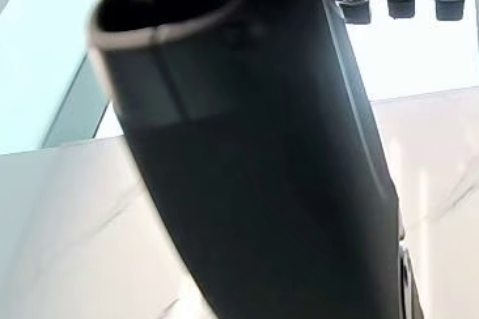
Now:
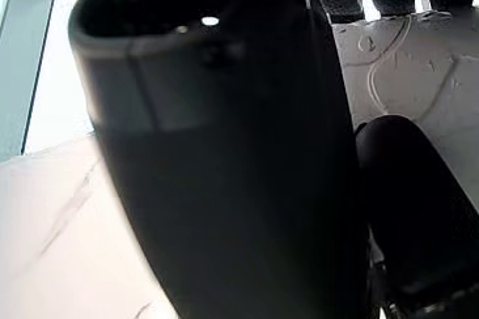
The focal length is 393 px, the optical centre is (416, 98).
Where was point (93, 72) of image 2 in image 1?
on the gripper
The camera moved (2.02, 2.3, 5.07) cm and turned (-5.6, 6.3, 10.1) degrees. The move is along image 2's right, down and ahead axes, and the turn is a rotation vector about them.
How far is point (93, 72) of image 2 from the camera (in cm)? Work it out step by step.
In image 1: it moves with the camera, so can't triangulate
Estimated depth ~ 4.3 cm
